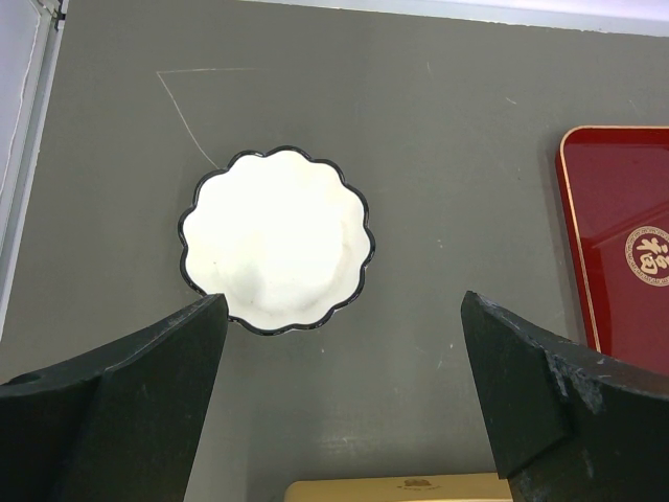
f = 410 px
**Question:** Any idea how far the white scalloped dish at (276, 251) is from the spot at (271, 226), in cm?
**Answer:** ~2.1 centimetres

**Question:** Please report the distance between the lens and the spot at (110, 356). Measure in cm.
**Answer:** ~9.0 centimetres

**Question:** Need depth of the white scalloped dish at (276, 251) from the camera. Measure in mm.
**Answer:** ~323 millimetres

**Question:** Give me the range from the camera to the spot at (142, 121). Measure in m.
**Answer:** ~0.356 metres

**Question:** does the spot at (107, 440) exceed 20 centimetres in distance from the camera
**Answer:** nope

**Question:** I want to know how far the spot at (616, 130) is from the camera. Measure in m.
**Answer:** ~0.378 metres

